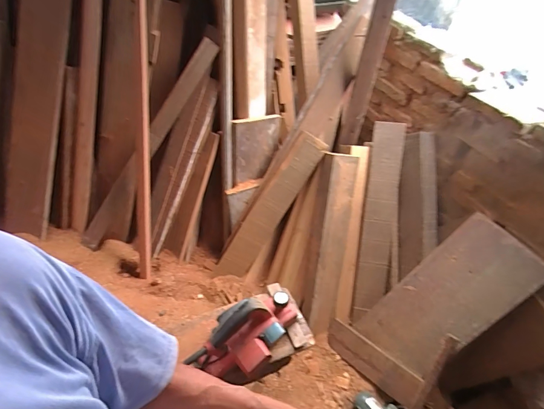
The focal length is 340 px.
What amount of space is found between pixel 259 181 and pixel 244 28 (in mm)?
530

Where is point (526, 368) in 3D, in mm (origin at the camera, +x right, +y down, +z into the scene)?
(822, 529, 1085)

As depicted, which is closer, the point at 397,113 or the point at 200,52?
the point at 200,52

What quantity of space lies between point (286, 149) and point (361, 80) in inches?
14.43

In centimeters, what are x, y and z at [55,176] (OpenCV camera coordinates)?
(-72.9, -9.3, 113.4)

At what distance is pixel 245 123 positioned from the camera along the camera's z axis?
47.29 inches

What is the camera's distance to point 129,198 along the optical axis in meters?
1.25

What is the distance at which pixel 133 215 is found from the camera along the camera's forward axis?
1277mm

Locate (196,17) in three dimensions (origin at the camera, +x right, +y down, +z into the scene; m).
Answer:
(-0.230, -0.569, 1.027)

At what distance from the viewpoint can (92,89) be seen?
3.371 ft

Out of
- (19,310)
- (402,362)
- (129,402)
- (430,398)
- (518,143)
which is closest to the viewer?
(19,310)

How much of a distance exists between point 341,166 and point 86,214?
0.95 m

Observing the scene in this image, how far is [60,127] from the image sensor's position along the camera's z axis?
3.489 ft

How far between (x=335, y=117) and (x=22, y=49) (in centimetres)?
109.1

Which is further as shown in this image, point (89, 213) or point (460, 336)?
point (89, 213)

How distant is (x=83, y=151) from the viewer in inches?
43.74

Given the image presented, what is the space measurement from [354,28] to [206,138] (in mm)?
637

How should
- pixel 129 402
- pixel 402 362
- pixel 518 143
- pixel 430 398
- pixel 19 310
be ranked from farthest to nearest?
pixel 430 398 > pixel 402 362 > pixel 518 143 > pixel 129 402 > pixel 19 310

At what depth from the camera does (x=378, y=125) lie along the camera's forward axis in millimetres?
1323

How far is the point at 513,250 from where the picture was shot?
104.1cm

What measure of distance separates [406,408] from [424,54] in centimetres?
125.9

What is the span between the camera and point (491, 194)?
1.13 meters

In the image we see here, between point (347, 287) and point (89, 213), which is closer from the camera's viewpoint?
point (89, 213)
